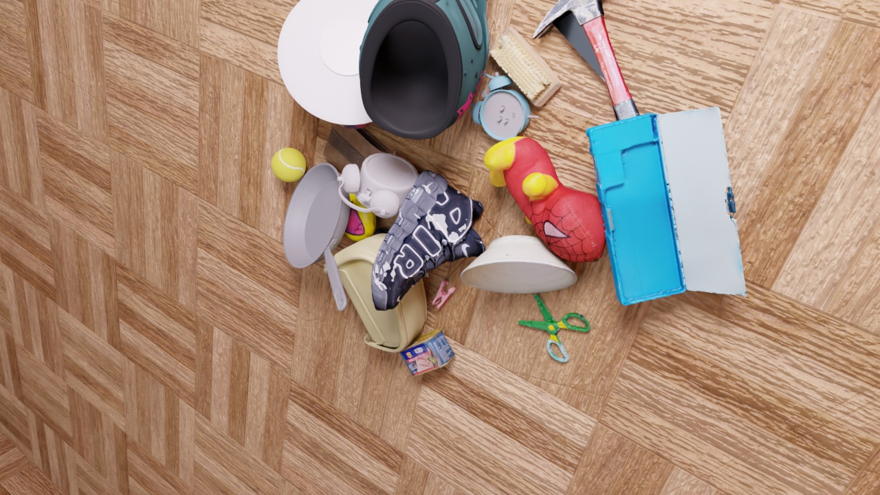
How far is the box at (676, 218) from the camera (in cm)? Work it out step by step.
Opposite edges: (651, 113), (679, 293)
Real size across the view ≈ 23.7 cm
Apparent size = √((679 - 651)² + (293 - 113)²) = 182 px
Focal length ≈ 630 px
Depth = focal length × real size / apparent size = 630 × 23.7 / 182 = 82.0 cm
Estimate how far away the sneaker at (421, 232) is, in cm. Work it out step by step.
Opposite edges: (452, 186), (377, 310)
Real size across the view ≈ 23.0 cm
Apparent size = √((452 - 377)² + (310 - 186)²) = 145 px
Depth = focal length × real size / apparent size = 630 × 23.0 / 145 = 99.9 cm
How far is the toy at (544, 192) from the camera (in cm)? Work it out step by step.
Opposite edges: (500, 141), (600, 258)
Real size across the view ≈ 22.1 cm
Apparent size = √((600 - 500)² + (258 - 141)²) = 154 px
Depth = focal length × real size / apparent size = 630 × 22.1 / 154 = 90.4 cm
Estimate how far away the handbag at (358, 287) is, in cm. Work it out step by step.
Opposite edges: (365, 238), (407, 347)
Real size across the view ≈ 21.3 cm
Apparent size = √((407 - 365)² + (347 - 238)²) = 117 px
Depth = focal length × real size / apparent size = 630 × 21.3 / 117 = 114.7 cm
